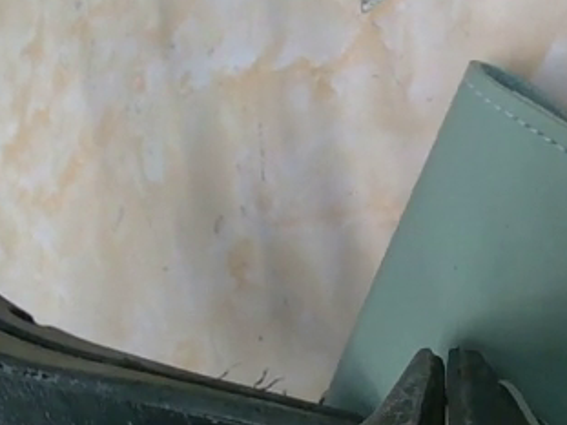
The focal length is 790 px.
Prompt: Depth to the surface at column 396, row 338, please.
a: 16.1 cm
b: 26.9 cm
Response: a

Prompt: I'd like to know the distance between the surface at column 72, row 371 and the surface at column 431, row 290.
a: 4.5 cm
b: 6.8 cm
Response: b

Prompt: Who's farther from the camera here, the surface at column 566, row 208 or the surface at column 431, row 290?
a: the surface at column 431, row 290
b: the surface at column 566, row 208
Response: a

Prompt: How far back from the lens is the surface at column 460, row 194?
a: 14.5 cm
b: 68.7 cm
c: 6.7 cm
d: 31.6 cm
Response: a

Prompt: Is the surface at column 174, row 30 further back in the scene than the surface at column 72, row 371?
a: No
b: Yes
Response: b

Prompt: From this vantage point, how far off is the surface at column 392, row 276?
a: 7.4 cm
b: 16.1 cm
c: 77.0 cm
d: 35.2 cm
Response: b

